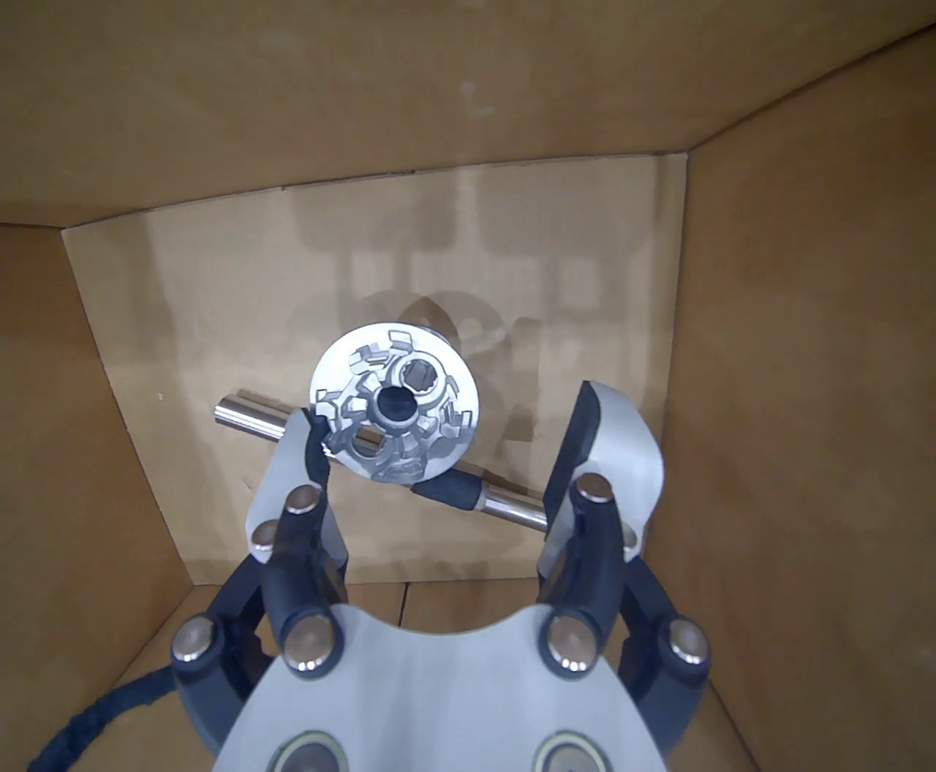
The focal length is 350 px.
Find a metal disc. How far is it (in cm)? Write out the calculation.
Position in the image: (394, 409)
Opposite edges: (366, 325), (426, 479)
Size in the image = √((426 − 366)² + (479 − 325)²) = 165 px
Real size ≈ 6.0 cm
Distance from the camera = focal length × real size / size in the image = 350 × 6.0 / 165 = 12.7 cm
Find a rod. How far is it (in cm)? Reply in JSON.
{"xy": [505, 506], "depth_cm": 18.3}
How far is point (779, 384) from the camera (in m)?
0.111
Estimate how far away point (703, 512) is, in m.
0.152
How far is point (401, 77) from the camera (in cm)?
7.5
